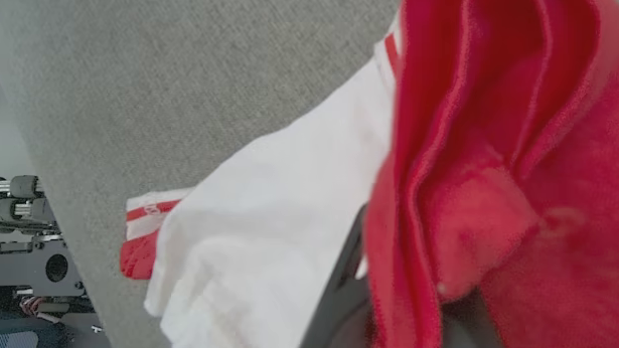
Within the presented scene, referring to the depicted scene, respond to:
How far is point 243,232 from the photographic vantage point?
0.551 feet

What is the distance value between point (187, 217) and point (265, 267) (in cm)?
3.2

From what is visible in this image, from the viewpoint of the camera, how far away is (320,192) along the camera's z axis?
0.513ft

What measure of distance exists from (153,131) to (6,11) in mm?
123

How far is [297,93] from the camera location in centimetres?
18.6

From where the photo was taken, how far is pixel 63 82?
0.243 metres

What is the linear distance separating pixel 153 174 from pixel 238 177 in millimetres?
55

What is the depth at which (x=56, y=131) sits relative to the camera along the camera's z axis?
240 millimetres

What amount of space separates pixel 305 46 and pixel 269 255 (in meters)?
0.079

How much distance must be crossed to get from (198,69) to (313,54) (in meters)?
0.050

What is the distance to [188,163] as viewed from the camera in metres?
0.202

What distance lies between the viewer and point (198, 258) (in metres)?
0.174

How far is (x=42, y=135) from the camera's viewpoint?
0.803 ft

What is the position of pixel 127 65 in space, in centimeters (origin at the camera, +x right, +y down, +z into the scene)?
(-7.7, -4.6, 22.6)

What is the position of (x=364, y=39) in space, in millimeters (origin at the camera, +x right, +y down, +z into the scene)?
(20, -49, 177)

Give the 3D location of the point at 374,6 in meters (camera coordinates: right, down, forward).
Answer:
(0.024, -0.061, 0.178)

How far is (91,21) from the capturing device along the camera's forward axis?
0.241 meters

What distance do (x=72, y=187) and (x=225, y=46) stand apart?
92 millimetres
